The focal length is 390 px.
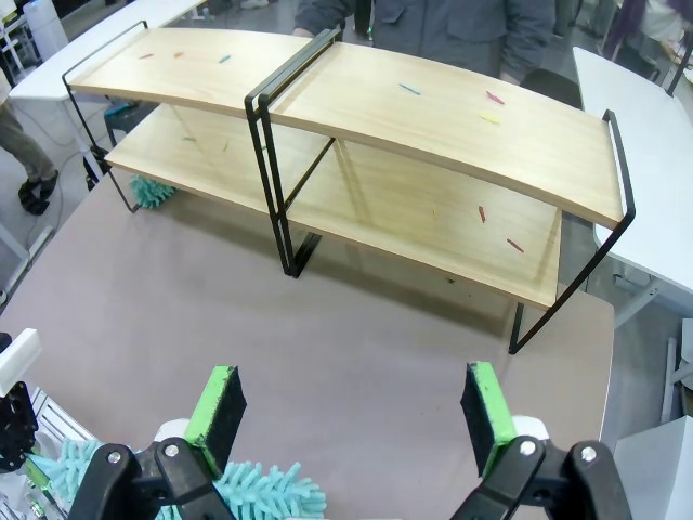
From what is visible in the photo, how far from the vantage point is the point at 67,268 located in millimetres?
695

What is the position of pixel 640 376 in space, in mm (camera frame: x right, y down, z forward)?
(1237, 458, 1277)

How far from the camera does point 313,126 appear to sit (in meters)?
0.389

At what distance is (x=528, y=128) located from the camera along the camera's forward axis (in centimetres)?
38.8

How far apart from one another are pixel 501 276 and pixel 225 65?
1.530 feet

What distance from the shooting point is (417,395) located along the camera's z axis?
1.865 feet

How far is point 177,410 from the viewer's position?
554mm

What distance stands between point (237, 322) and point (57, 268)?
463 millimetres

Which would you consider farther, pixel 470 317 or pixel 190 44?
pixel 470 317

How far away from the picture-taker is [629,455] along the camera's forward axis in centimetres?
100.3

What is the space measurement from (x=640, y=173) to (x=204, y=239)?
1119mm

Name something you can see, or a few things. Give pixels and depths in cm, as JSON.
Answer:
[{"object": "shelves", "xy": [433, 120], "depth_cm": 38.6}, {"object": "teal tuft", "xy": [153, 194], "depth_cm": 75.5}]

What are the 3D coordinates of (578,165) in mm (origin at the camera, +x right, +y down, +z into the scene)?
(248, -110, 359)

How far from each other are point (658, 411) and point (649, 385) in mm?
128

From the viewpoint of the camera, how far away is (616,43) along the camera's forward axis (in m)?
2.094

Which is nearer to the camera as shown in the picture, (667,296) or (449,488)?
(449,488)

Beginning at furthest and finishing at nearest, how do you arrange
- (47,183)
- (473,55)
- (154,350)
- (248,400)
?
(47,183)
(473,55)
(154,350)
(248,400)

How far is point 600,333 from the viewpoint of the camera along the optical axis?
61.0cm
